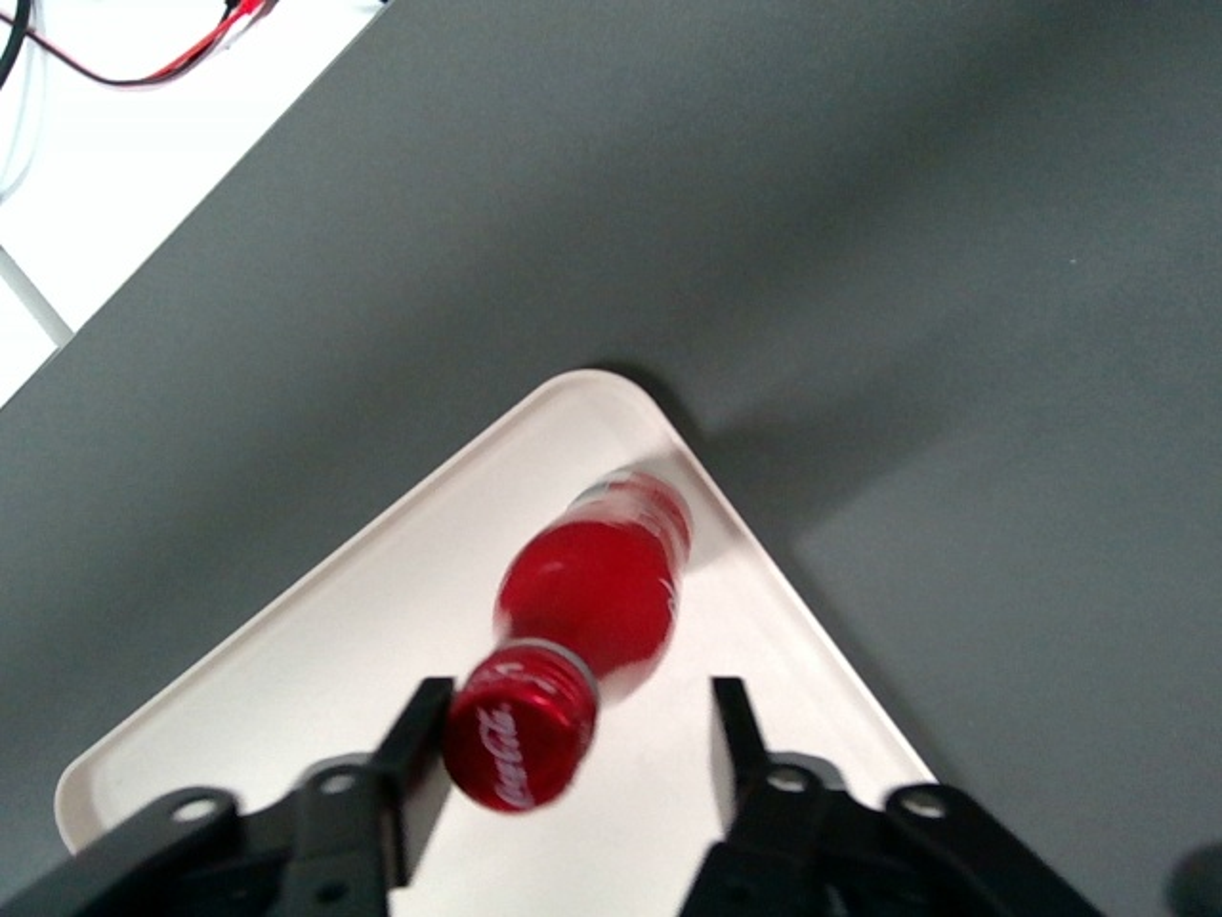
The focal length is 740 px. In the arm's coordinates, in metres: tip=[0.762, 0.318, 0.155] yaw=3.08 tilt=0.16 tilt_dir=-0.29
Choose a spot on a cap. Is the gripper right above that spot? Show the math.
Cap: at (518, 726)
Spot straight below the gripper: (573, 712)
Gap right in the picture ≈ -0.003 m
Gap up in the picture ≈ 0.011 m
Picture right, in the arm's axes = (cos(yaw), sin(yaw)) = (cos(3.08), sin(3.08)) = (-0.998, 0.062)
Picture up, in the arm's axes = (-sin(yaw), cos(yaw)) = (-0.062, -0.998)
Move = gap right * picture right + gap up * picture up = -0.003 * (-0.998, 0.062) + 0.011 * (-0.062, -0.998) = (0.002, -0.011) m
Goal = tip + move = (0.762, 0.318) + (0.002, -0.011) = (0.764, 0.307) m
Length of the move = sqrt(0.002^2 + (-0.011)^2) = 0.011 m
Lined up (within 0.02 m)? 0.011 < 0.02, so yes
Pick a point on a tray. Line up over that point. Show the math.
Tray: at (306, 688)
Spot straight below the gripper: (573, 712)
Gap right in the picture ≈ -0.162 m
Gap up in the picture ≈ -0.067 m (as if seen from straight overhead; perspective puts the point's pixel above the landing spot)
Picture right, in the arm's axes = (cos(yaw), sin(yaw)) = (cos(3.08), sin(3.08)) = (-0.998, 0.062)
Picture up, in the arm's axes = (-sin(yaw), cos(yaw)) = (-0.062, -0.998)
Move = gap right * picture right + gap up * picture up = -0.162 * (-0.998, 0.062) + (-0.067) * (-0.062, -0.998) = (0.166, 0.057) m
Goal = tip + move = (0.762, 0.318) + (0.166, 0.057) = (0.928, 0.375) m
Length of the move = sqrt(0.166^2 + 0.057^2) = 0.176 m
Lined up to begin with (within 0.02 m)? 0.176 >= 0.02, so no
